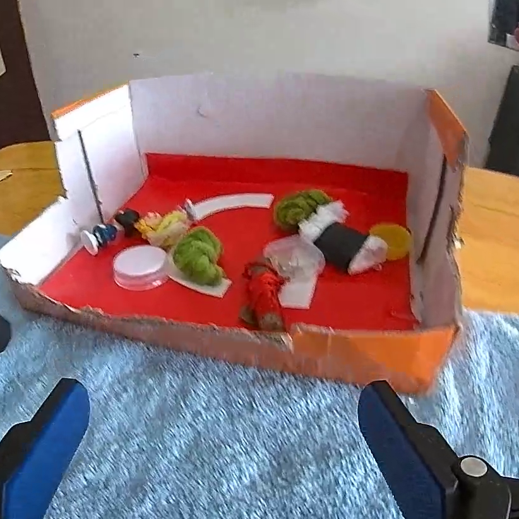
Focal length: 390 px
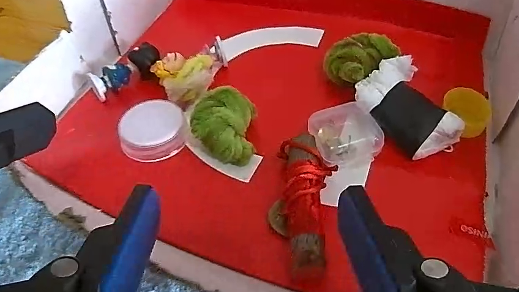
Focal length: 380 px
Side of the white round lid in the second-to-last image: left.
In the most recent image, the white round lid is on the left.
